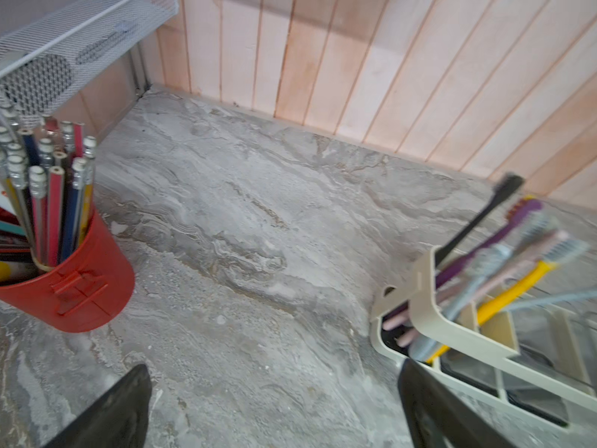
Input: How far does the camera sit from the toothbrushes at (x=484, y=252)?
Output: I'd estimate 20.3 cm.
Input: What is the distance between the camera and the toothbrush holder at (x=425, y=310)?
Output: Close to 23.1 cm.
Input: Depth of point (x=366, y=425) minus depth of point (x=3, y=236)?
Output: By about 8.6 cm.
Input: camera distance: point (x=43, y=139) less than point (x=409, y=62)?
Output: yep
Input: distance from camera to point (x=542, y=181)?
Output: Close to 57.9 cm.
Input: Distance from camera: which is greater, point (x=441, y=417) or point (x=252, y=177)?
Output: Point (x=252, y=177) is further.
